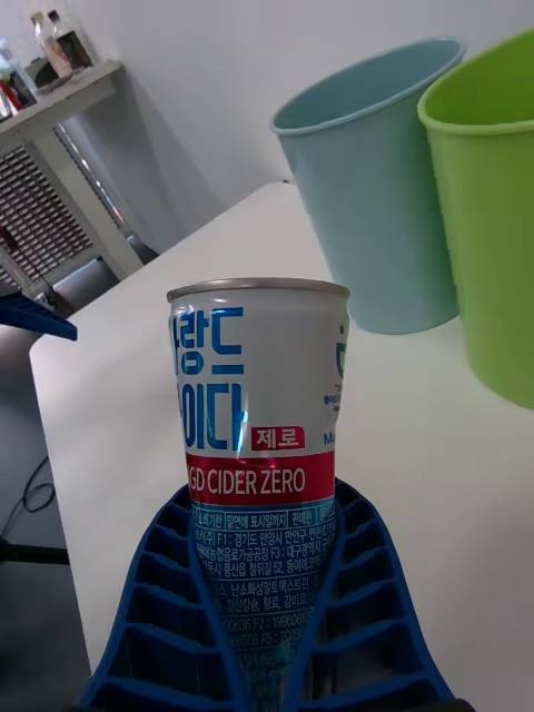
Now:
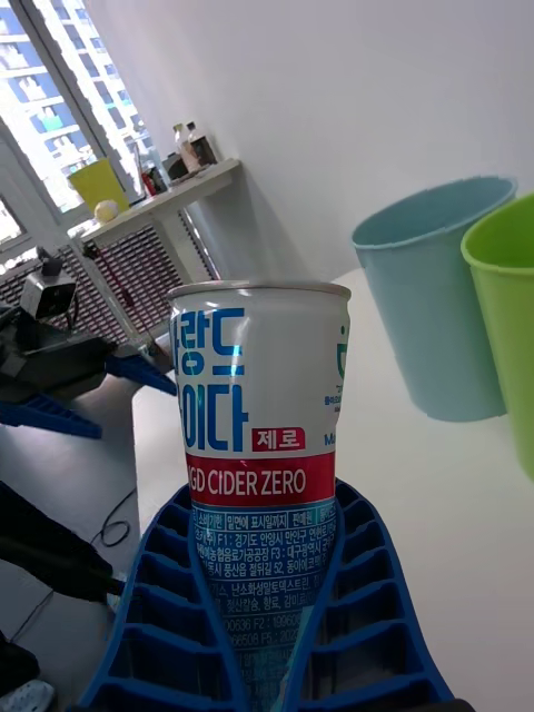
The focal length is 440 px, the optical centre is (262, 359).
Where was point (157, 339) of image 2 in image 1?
[55, 286]
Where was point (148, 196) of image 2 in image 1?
[14, 112]
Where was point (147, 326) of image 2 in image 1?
[41, 272]
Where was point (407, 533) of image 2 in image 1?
[367, 463]
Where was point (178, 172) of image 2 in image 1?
[46, 78]
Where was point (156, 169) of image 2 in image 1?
[17, 75]
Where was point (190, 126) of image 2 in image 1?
[53, 16]
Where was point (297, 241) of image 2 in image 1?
[199, 158]
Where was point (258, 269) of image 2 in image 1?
[158, 196]
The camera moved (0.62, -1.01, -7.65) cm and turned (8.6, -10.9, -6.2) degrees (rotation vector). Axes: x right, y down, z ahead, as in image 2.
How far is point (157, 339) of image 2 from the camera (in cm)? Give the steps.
In image 1: (55, 286)
Lens distortion: small
Without the rotation = (55, 286) rotated by (-8.6, 10.9, 6.2) degrees = (157, 339)
Parallax in x = 157 - 157 = 0 px, too small to triangulate
Depth ≈ 374.6 cm
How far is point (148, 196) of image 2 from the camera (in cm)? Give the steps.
In image 1: (14, 112)
Lens distortion: small
Without the rotation = (14, 112) rotated by (-8.6, 10.9, 6.2) degrees = (147, 190)
Parallax in y = 190 - 196 = -6 px, too small to triangulate
Depth ≈ 181.6 cm
